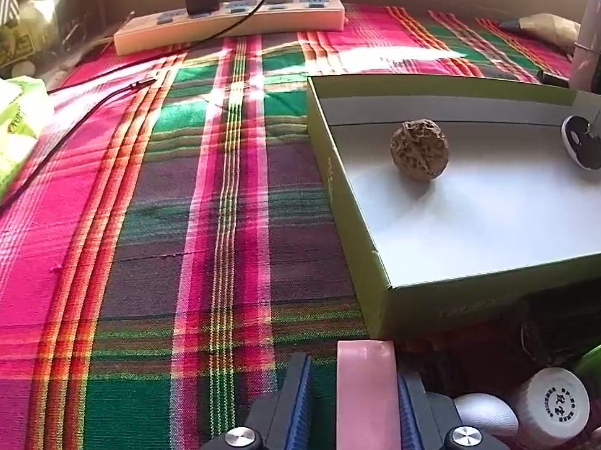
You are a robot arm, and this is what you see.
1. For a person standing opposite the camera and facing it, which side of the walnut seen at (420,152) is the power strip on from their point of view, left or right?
right
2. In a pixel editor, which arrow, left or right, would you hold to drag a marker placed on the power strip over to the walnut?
right
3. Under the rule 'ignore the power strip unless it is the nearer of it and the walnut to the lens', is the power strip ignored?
yes
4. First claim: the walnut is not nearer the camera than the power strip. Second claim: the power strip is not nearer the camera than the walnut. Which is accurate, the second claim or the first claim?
the second claim
